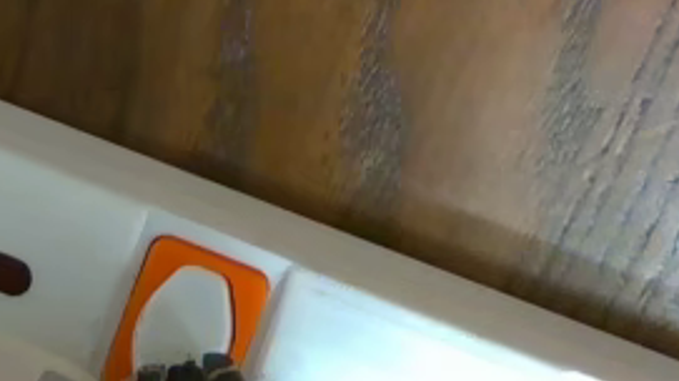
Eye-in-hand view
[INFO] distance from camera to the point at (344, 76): 11.1 centimetres
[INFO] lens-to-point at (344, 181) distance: 11.6 centimetres
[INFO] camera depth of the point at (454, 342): 10.3 centimetres
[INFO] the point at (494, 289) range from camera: 12.2 centimetres
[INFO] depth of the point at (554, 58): 11.1 centimetres
